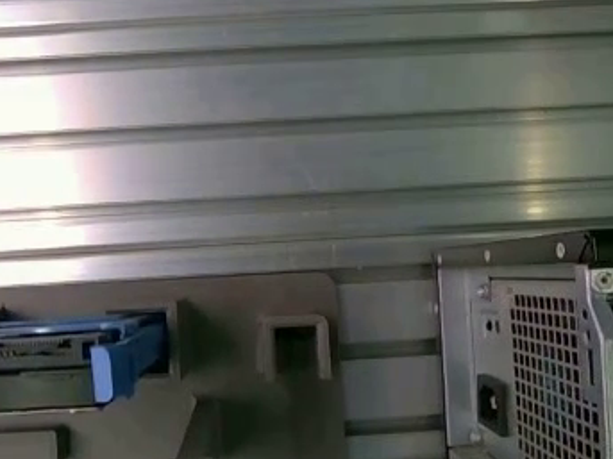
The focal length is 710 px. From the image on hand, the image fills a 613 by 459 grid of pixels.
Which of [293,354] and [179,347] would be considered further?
[293,354]

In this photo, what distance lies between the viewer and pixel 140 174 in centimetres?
36.8

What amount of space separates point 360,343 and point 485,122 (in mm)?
136

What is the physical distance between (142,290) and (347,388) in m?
0.12

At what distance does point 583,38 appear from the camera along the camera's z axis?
39.4 centimetres

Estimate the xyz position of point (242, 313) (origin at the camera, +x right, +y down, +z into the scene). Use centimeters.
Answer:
(-3.4, 4.3, 36.3)

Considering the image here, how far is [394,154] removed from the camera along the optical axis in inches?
14.99

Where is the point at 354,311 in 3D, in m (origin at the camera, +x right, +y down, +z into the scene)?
(0.025, 0.043, 0.373)

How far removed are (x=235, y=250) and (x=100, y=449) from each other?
123 mm

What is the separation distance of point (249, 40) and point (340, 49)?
49mm

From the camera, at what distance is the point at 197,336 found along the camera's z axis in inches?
14.16

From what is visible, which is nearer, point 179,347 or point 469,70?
point 179,347

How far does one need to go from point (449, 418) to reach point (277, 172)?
0.15 metres

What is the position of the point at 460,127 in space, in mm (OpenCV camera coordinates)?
(81, -54, 385)

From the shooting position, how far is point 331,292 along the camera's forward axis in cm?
36.8

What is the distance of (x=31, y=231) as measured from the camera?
36.1cm

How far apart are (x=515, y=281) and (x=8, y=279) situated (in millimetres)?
250

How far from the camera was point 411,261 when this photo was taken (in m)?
0.38

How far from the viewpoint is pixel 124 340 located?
228 mm

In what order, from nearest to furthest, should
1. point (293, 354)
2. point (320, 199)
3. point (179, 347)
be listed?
point (179, 347) → point (293, 354) → point (320, 199)

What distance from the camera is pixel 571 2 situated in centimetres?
39.5

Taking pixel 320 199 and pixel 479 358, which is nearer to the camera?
pixel 479 358

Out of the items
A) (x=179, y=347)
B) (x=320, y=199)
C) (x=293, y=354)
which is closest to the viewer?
(x=179, y=347)
